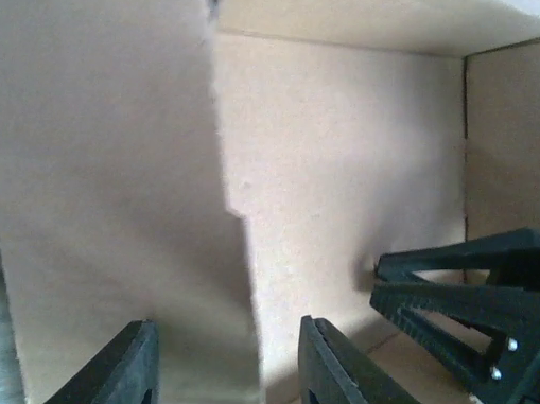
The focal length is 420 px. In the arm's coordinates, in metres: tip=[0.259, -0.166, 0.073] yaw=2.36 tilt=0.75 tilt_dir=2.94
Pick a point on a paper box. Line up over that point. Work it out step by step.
Paper box: at (273, 189)
Where the gripper would land: (217, 337)
Error right in the picture ≈ 0.077 m
Error up in the picture ≈ 0.030 m
Picture right, in the arm's axes = (cos(yaw), sin(yaw)) = (cos(2.36), sin(2.36)) = (-0.710, 0.704)
Picture up, in the arm's axes = (-sin(yaw), cos(yaw)) = (-0.704, -0.710)
Move = error right × picture right + error up × picture up = 0.077 × (-0.710, 0.704) + 0.030 × (-0.704, -0.710) = (-0.076, 0.033) m
Target = tip + move = (0.259, -0.166) + (-0.076, 0.033) = (0.183, -0.133) m
Distance to move = √((-0.076)² + 0.033²) = 0.083 m
Lined up before moving (within 0.02 m)? 0.083 ≥ 0.02, so no
